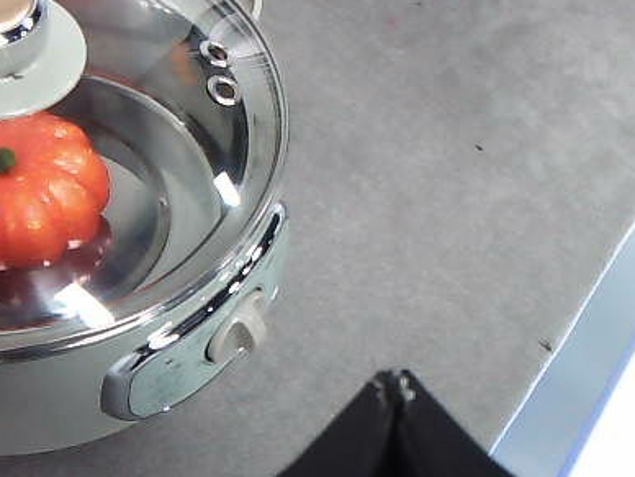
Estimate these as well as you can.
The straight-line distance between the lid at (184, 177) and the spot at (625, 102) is 38 cm.
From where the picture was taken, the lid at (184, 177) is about 45 cm away.
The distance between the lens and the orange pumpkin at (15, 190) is 36 cm.
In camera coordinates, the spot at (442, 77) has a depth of 58 cm.
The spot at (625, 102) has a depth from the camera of 60 cm.
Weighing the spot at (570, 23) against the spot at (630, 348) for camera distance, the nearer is the spot at (630, 348).
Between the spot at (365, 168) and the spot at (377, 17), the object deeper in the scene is the spot at (377, 17).
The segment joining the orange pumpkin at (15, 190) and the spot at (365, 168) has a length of 24 cm.
